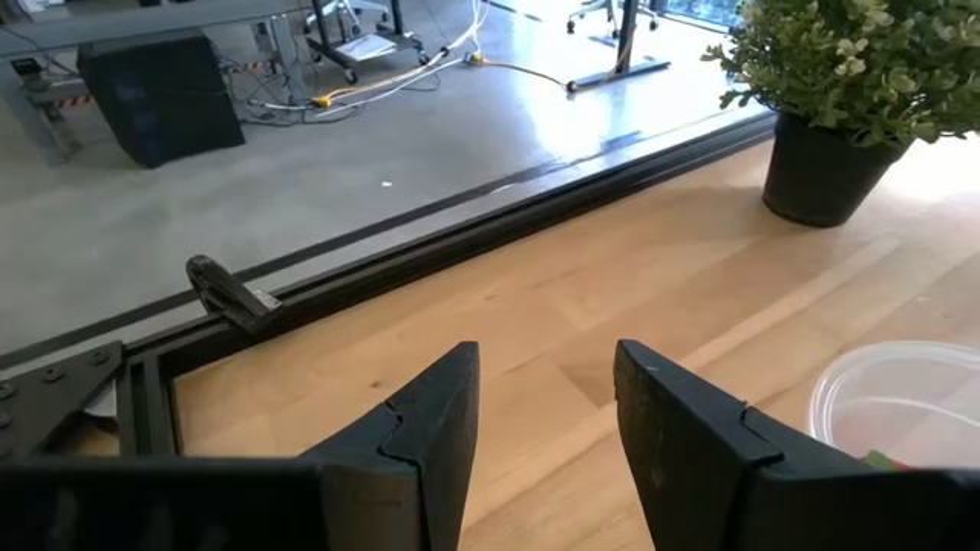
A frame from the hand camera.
Operator: Is the cup on the gripper's right or left side? Tell me briefly.
Robot: Right, judging by the image.
Operator: To center the gripper's aim on the cup, which vertical direction in the camera picture? Tell me briefly.
Robot: The gripper should go down.
Operator: How far does the hand have to reach forward to get level with the cup? Tell me briefly.
Robot: The cup: 61 mm.
